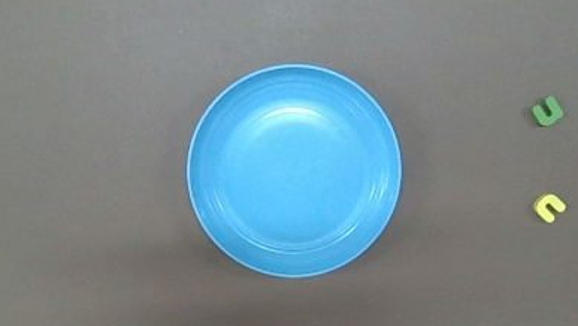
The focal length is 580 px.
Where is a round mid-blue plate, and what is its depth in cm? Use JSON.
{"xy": [293, 153], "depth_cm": 54.9}
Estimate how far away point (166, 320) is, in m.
0.585
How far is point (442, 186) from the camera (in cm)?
56.1
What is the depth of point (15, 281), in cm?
57.8
